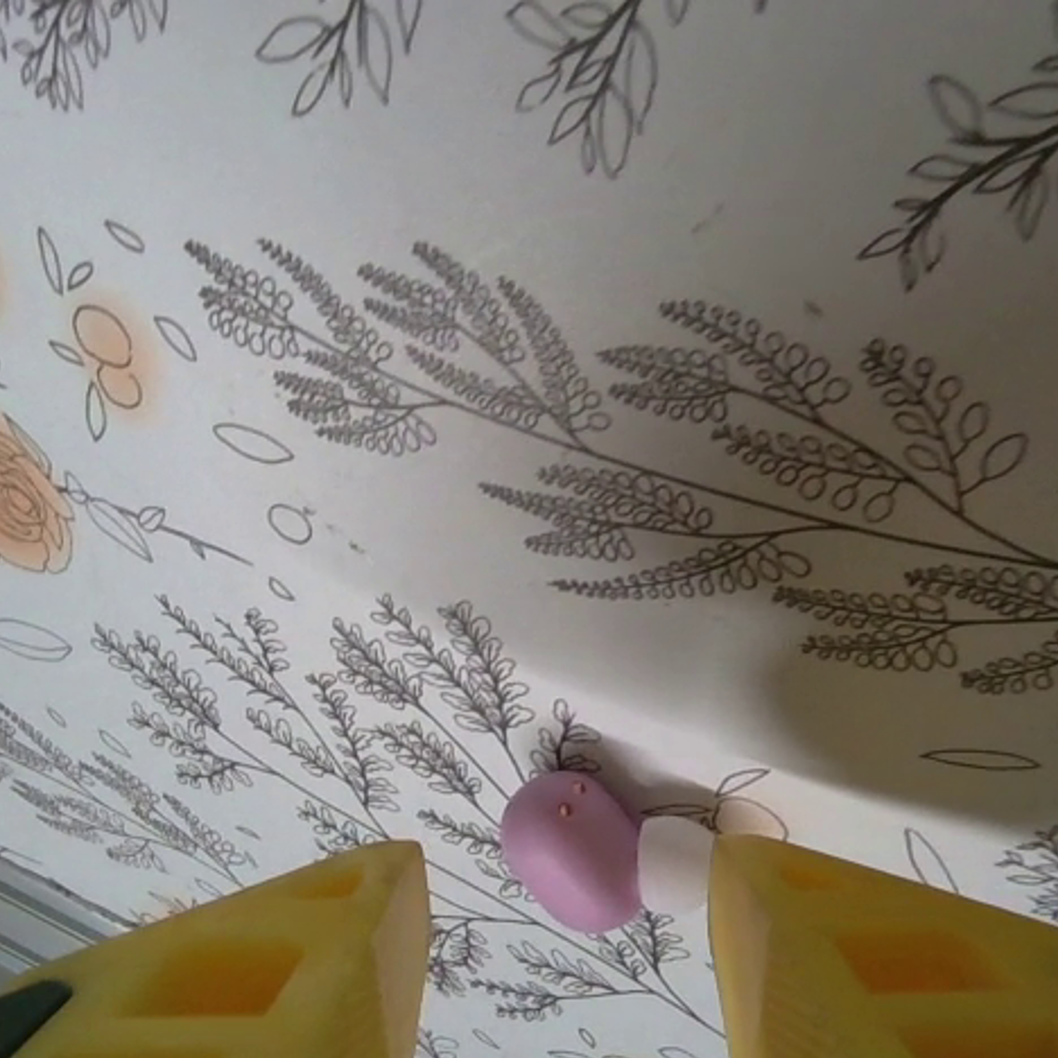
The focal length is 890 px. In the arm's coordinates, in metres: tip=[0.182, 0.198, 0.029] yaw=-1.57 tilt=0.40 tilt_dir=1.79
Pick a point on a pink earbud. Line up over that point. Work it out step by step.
Pink earbud: at (570, 851)
Where the gripper would land: (631, 746)
Gap right in the picture ~ -0.004 m
Gap up in the picture ~ -0.008 m
Picture right, in the arm's axes = (cos(yaw), sin(yaw)) = (cos(-1.57), sin(-1.57)) = (0.001, -1.000)
Picture up, in the arm's axes = (-sin(yaw), cos(yaw)) = (1.000, 0.001)
Move = gap right * picture right + gap up * picture up = -0.004 * (0.001, -1.000) + (-0.008) * (1.000, 0.001) = (-0.008, 0.004) m
New position = tip + move = (0.182, 0.198) + (-0.008, 0.004) = (0.174, 0.202) m
Length of the move = sqrt((-0.008)**2 + 0.004**2) = 0.009 m
Lined up already (within 0.02 m)? 0.009 < 0.02, so yes
